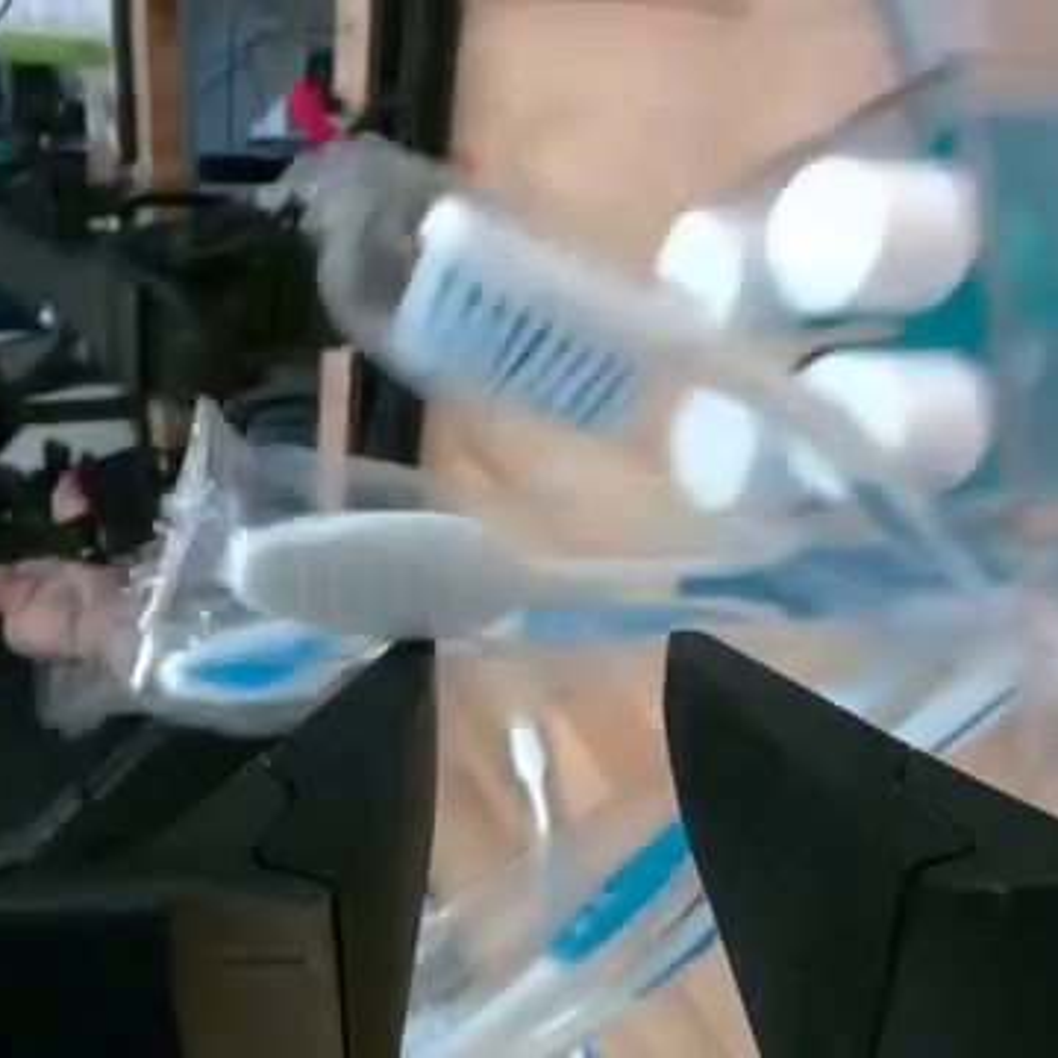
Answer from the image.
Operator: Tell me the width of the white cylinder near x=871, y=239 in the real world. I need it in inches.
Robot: 0.8 in
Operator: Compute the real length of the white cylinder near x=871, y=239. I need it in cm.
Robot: 3.0 cm
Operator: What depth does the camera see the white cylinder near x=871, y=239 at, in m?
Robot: 0.133 m
